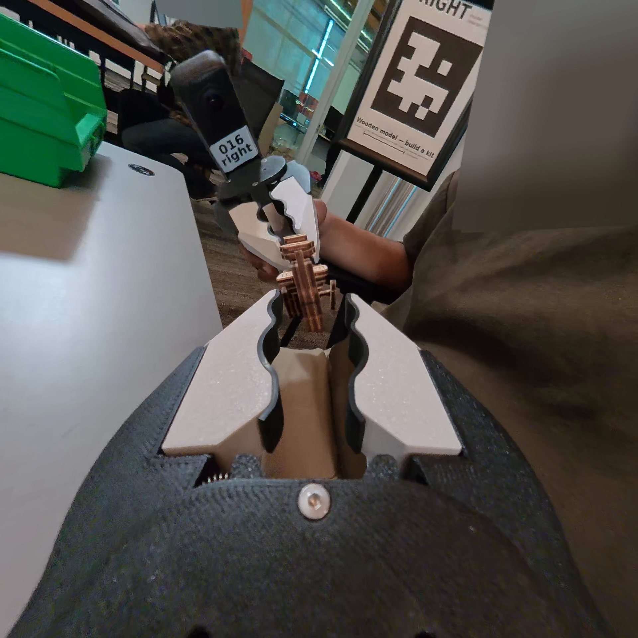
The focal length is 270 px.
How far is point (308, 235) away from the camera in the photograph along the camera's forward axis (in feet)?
0.61

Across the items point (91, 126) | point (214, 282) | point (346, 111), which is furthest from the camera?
point (214, 282)

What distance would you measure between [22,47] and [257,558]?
574 mm

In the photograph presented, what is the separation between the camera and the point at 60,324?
0.17 m

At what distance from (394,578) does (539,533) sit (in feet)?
0.10

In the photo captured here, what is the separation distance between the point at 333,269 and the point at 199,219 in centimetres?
206.7

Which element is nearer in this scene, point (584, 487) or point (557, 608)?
point (557, 608)

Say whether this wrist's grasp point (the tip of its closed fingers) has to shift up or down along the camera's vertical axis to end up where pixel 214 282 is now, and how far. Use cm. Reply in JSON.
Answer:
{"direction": "up", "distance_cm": 19.9}

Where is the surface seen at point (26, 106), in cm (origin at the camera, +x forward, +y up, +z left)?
(22.8, 18.1, 24.9)

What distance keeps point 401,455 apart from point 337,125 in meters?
4.60

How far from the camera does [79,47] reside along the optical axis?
116.6 cm

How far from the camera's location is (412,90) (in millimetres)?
538

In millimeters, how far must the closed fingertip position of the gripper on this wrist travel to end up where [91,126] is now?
378

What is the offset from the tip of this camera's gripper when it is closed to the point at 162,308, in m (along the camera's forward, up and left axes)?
(0.069, -0.006, 0.130)

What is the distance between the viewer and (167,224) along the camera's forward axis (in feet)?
1.07

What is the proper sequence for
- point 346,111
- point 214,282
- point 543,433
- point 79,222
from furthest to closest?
point 214,282, point 346,111, point 79,222, point 543,433

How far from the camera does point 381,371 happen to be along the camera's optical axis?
0.277 feet

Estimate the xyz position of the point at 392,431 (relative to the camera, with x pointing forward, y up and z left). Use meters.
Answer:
(0.066, -0.028, -0.018)

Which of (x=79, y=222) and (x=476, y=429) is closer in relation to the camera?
(x=476, y=429)

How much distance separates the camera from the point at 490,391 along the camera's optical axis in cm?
19.4

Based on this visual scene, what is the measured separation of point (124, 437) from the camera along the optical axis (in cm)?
6.5

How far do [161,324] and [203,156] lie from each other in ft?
6.10

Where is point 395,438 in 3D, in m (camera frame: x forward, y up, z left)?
(0.065, -0.029, -0.019)

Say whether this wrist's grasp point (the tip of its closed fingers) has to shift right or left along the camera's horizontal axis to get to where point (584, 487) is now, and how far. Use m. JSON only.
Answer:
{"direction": "right", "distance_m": 0.139}

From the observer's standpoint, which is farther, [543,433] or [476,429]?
[543,433]

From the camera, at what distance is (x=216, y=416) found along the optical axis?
0.230 feet

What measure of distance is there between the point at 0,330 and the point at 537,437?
12.66 inches
